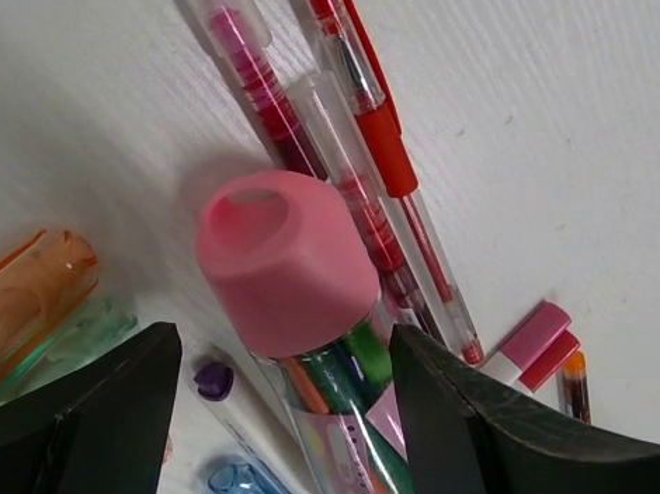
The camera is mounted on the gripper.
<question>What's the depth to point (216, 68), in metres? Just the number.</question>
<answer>0.144</answer>
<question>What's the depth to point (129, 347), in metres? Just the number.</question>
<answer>0.119</answer>
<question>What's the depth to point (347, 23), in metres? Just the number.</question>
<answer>0.150</answer>
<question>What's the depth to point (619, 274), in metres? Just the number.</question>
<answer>0.249</answer>
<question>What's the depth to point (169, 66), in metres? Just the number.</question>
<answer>0.139</answer>
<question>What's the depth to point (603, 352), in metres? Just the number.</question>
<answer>0.265</answer>
